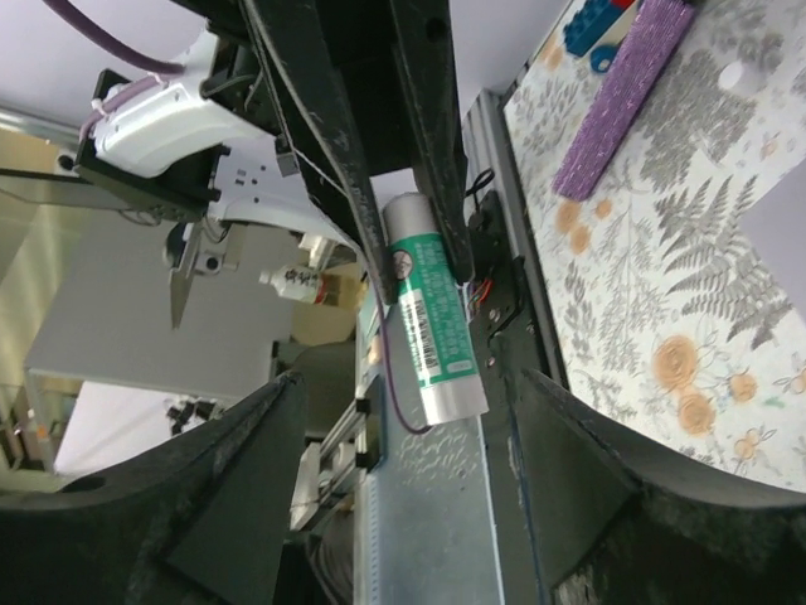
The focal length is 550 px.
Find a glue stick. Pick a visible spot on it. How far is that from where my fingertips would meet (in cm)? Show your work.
Where the fingertips would meet: at (411, 376), depth ≈ 14.9 cm
Glue stick: at (430, 301), depth ≈ 17.0 cm
Ahead = object depth - fingertip depth = 17.0 - 14.9 = 2.1 cm
Right of the fingertips ≈ 0.6 cm
Down from the fingertips ≈ -2.0 cm
Straight-line distance = √(ahead² + right² + down²) = √(2.1² + 0.6² + (-2.0)²) = 3.0 cm
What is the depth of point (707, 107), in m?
0.420
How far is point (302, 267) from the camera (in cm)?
118.4
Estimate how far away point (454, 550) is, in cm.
63.4
